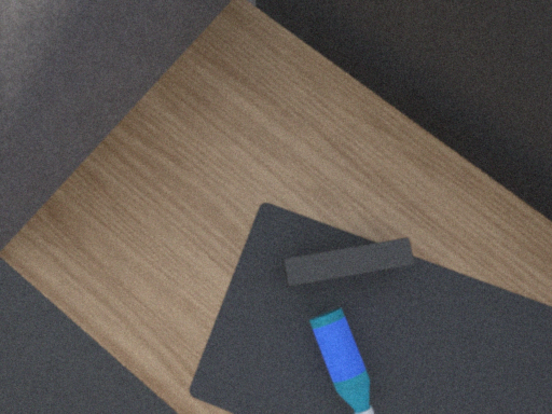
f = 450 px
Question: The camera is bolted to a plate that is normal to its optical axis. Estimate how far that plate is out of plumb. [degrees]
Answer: 79°

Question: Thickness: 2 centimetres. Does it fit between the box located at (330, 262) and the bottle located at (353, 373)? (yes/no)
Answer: Yes

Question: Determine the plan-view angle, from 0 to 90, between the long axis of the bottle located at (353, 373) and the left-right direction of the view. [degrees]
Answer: 69°

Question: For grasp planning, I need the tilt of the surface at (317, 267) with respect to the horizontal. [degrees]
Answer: 0°

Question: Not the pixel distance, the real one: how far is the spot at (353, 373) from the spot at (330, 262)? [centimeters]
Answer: 18 centimetres

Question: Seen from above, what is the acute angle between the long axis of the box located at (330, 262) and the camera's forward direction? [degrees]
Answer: 78°

